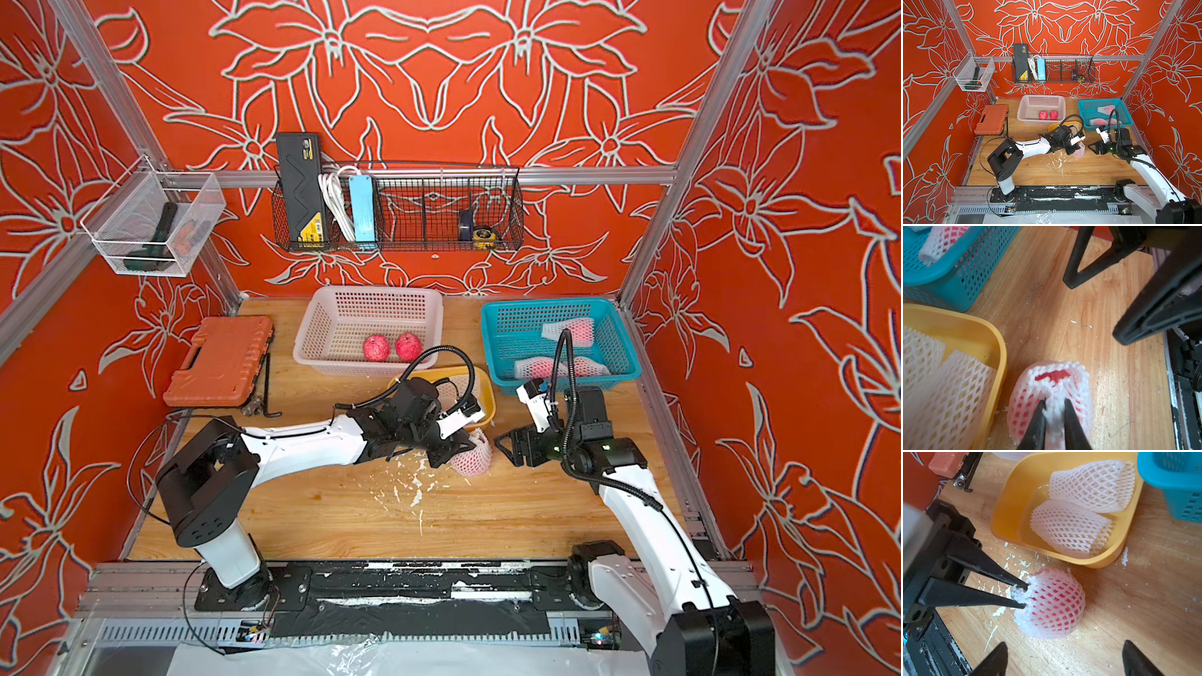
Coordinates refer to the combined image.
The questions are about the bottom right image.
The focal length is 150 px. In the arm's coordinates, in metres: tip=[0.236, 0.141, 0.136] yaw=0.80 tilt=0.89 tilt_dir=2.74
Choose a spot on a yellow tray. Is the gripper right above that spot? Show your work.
Yellow tray: pixel (1016, 504)
Where the gripper would land: (1104, 635)
Error right in the image ≈ -0.156 m
Error up in the image ≈ 0.231 m
Image right, in the arm's axes = (cos(yaw), sin(yaw)) = (cos(0.80), sin(0.80)) = (0.697, 0.717)
Image up, in the arm's axes = (-sin(yaw), cos(yaw)) = (-0.717, 0.697)
Move = error right · image right + error up · image up = -0.156 · (0.697, 0.717) + 0.231 · (-0.717, 0.697) = (-0.274, 0.049) m
New position = tip + move = (0.236, 0.141) + (-0.274, 0.049) = (-0.038, 0.190) m
Distance to move = √((-0.274)² + 0.049²) = 0.278 m
Lined up (within 0.02 m)? 0.278 ≥ 0.02, so no
